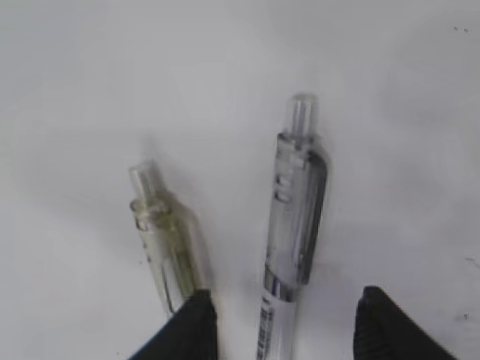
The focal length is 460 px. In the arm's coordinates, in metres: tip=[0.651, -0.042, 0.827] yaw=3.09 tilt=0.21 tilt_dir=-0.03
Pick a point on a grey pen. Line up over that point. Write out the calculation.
Grey pen: at (287, 307)
Going straight down, the gripper lands at: (297, 255)
Error right in the picture ≈ -0.002 m
Error up in the picture ≈ -0.018 m
Picture right, in the arm's axes = (cos(yaw), sin(yaw)) = (cos(3.09), sin(3.09)) = (-0.999, 0.052)
Picture up, in the arm's axes = (-sin(yaw), cos(yaw)) = (-0.052, -0.999)
Move = error right × picture right + error up × picture up = -0.002 × (-0.999, 0.052) + (-0.018) × (-0.052, -0.999) = (0.003, 0.018) m
Target = tip + move = (0.651, -0.042) + (0.003, 0.018) = (0.654, -0.024) m
Length of the move = √(0.003² + 0.018²) = 0.018 m
Lined up to begin with (within 0.02 m)? 0.018 < 0.02, so yes
